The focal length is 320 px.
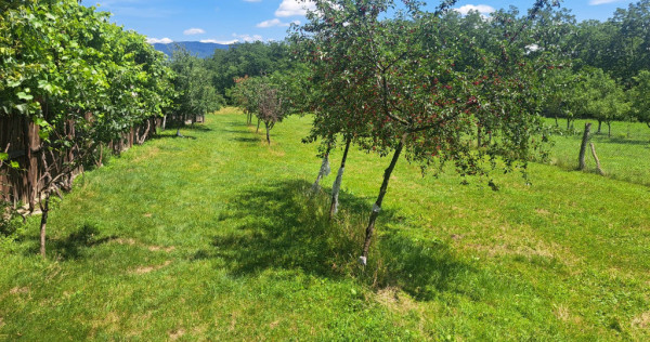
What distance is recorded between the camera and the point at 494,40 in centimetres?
693

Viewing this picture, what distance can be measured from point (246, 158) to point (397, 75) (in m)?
15.7

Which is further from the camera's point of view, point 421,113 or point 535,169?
point 535,169

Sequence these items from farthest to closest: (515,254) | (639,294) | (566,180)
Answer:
(566,180) > (515,254) > (639,294)

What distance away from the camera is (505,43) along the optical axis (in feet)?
21.7

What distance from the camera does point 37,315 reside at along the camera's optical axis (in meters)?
5.39

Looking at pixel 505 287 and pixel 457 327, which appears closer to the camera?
pixel 457 327

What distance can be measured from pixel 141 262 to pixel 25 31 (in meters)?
5.12

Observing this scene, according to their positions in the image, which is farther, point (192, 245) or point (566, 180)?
point (566, 180)

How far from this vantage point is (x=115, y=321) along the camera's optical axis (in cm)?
550

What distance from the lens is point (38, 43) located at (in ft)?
15.2

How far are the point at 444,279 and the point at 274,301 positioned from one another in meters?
4.02

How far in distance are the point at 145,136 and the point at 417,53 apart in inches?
934

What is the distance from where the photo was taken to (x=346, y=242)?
841cm

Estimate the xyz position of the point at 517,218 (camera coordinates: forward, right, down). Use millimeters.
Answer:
(12258, 7305, 1790)

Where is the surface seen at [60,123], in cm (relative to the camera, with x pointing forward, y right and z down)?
(797, -654, -116)

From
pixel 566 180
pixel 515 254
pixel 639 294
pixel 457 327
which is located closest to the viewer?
pixel 457 327

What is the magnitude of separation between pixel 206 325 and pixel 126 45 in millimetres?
22494

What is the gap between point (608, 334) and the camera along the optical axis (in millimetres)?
6172

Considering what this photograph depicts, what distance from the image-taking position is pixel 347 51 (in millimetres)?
7207

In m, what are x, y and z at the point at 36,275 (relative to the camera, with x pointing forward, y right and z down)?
(6.36, -5.69, 2.06)

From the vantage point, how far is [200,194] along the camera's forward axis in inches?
509

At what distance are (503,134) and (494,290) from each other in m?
3.51
